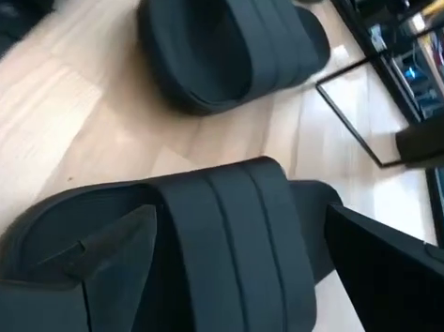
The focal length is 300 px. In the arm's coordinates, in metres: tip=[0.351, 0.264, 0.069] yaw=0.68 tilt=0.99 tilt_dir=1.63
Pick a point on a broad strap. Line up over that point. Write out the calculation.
Broad strap: at (233, 234)
Spot straight below the gripper: (188, 227)
Gap right in the image ≈ 0.023 m
Gap up in the image ≈ 0.000 m
Image right, in the arm's axes = (cos(yaw), sin(yaw)) = (cos(0.68), sin(0.68)) = (0.778, 0.629)
Image up, in the arm's axes = (-sin(yaw), cos(yaw)) = (-0.629, 0.778)
Move = gap right * image right + gap up * image up = 0.023 * (0.778, 0.629) + 0.000 * (-0.629, 0.778) = (0.018, 0.014) m
Target = tip + move = (0.351, 0.264) + (0.018, 0.014) = (0.369, 0.278) m
Distance to move = sqrt(0.018^2 + 0.014^2) = 0.023 m
Lined up already (within 0.02 m)? 0.023 >= 0.02, so no
